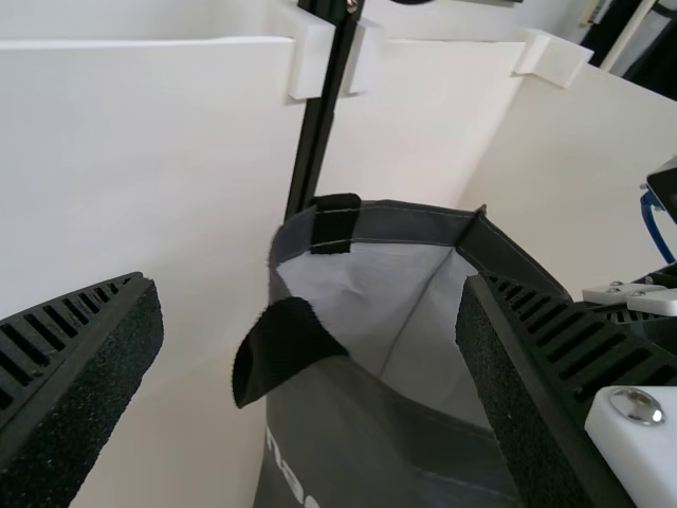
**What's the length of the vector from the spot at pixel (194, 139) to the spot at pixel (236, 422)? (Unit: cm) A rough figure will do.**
33

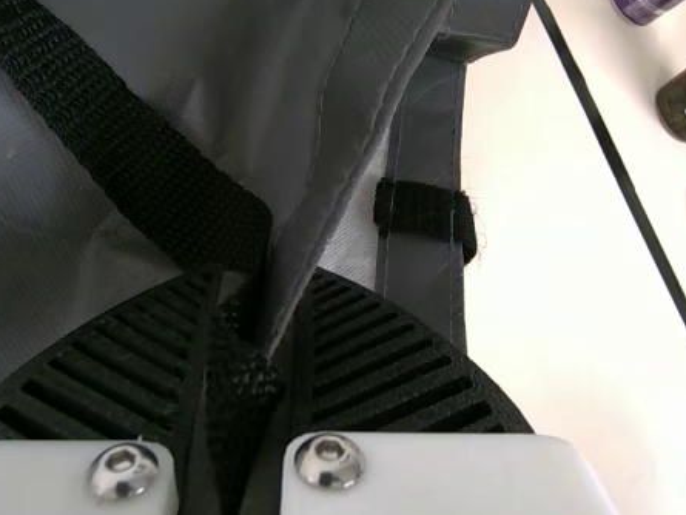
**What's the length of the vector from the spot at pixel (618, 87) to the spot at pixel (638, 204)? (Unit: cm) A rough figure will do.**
11

